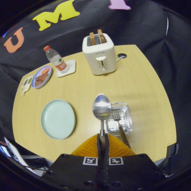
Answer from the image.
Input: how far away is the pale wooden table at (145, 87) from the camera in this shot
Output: 0.331 meters
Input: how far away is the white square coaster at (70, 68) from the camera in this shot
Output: 0.486 meters
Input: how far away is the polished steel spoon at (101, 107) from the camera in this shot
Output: 0.161 meters
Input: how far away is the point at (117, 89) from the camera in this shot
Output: 0.357 meters
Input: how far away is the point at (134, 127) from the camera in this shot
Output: 0.262 meters
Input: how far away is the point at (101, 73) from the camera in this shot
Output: 0.395 meters
